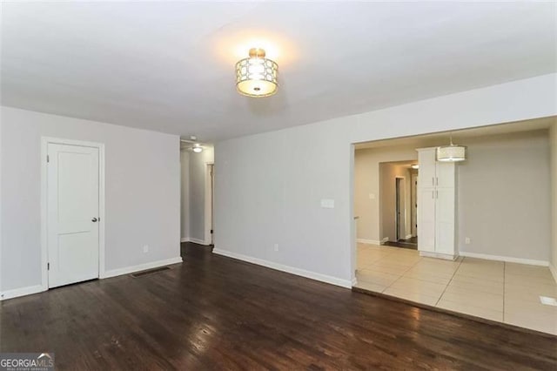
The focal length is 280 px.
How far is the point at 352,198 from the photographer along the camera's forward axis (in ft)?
13.8

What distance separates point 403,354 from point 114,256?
4428mm

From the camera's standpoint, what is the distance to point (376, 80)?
2752mm

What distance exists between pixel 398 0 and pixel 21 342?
4.12 m

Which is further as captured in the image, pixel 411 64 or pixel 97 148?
pixel 97 148

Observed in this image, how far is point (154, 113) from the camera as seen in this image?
154 inches

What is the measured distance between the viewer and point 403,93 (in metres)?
3.13

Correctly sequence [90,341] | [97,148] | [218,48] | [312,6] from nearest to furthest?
[312,6], [218,48], [90,341], [97,148]

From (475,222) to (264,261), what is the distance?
4393 millimetres

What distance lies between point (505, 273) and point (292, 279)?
3506mm

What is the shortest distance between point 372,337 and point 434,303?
1.25 meters

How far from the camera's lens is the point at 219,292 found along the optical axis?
3.91 m

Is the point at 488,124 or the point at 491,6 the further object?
the point at 488,124

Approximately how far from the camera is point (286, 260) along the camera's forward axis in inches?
194

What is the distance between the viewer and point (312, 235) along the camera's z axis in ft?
15.1

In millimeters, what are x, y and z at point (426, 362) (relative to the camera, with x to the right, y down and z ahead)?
(1230, 1468, 2295)

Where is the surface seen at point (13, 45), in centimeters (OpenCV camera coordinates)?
(-196, -103, 205)

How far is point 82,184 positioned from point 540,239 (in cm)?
795

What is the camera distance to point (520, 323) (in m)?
2.91

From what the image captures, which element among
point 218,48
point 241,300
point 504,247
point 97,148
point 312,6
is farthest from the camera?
point 504,247

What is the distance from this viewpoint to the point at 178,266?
17.1 feet

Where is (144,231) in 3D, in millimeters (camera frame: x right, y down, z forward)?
(-2426, 824, 4996)
